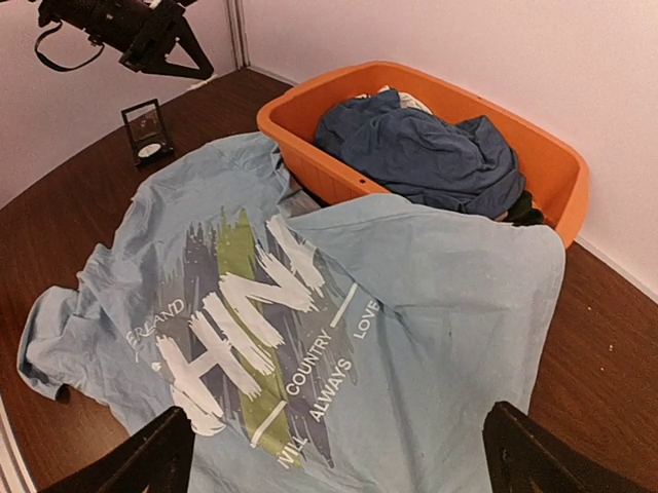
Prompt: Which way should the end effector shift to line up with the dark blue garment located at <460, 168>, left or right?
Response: Right, judging by the image.

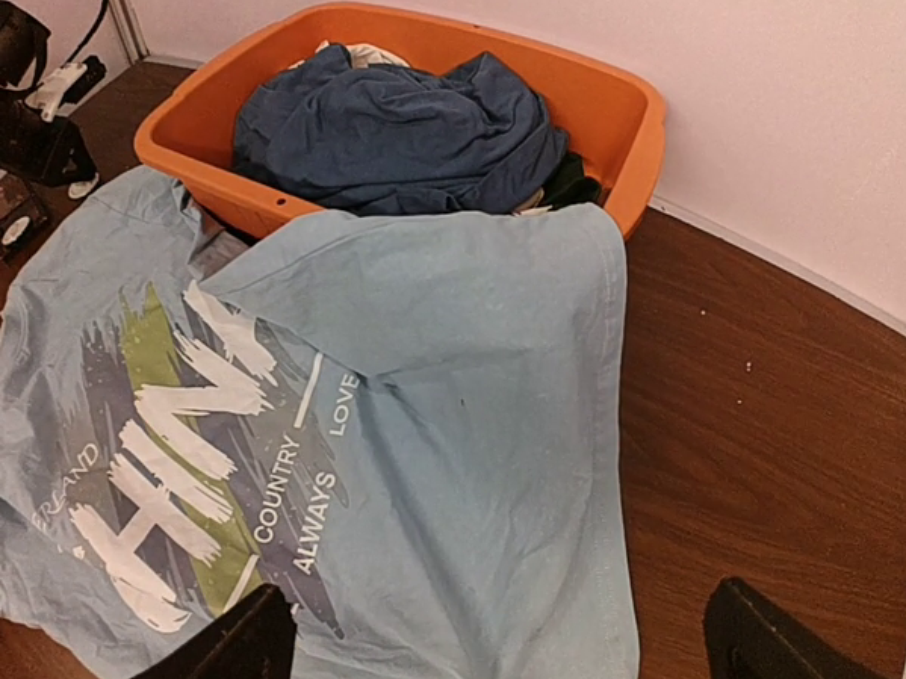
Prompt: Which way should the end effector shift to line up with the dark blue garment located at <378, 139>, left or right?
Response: Left, judging by the image.

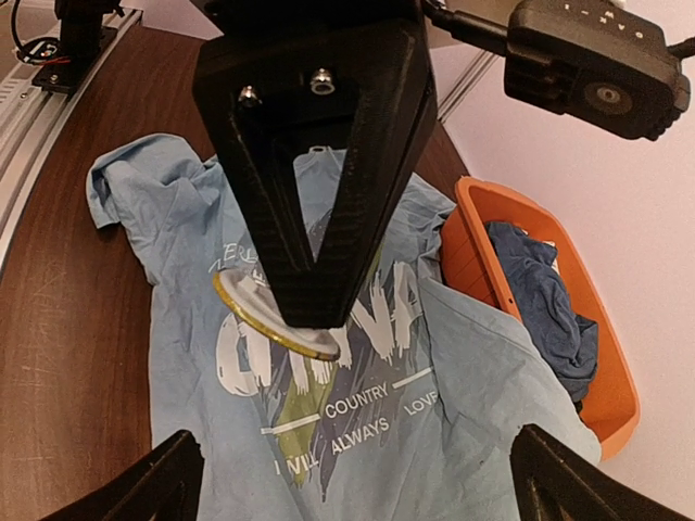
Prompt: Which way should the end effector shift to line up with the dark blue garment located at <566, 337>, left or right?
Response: Right, judging by the image.

